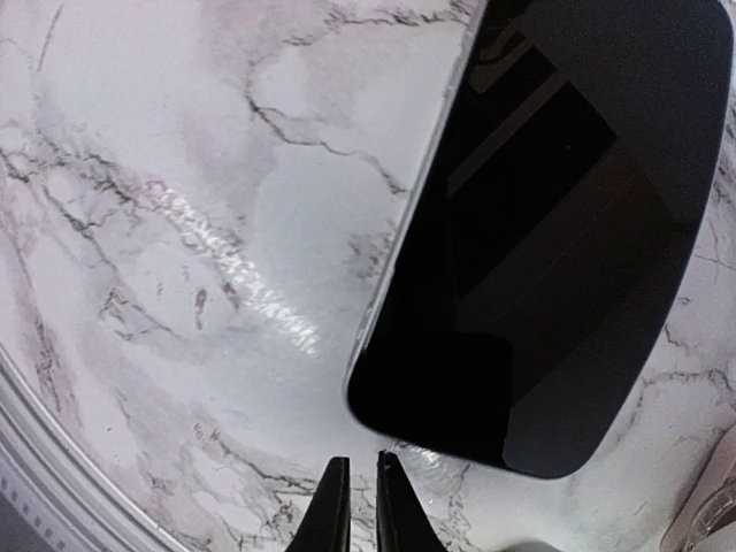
**Question:** Is point column 590, row 148 in excess of 1.5 inches from the lens?
**Answer:** yep

**Question:** So how far away from us is point column 633, row 177 in this picture? In inches, please. Leave out the unit.
**Answer:** 3.4

**Question:** Which has the larger depth value, point column 299, row 124 or point column 79, row 505?
**Answer:** point column 79, row 505

